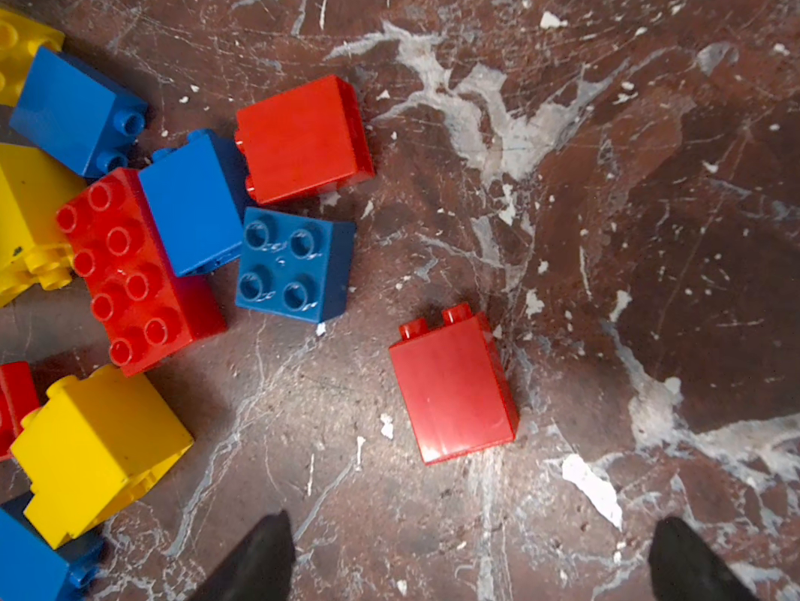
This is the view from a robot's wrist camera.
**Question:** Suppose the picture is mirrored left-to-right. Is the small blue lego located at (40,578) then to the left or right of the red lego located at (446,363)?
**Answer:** right

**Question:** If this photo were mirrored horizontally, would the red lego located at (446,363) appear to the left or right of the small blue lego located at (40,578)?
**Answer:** left

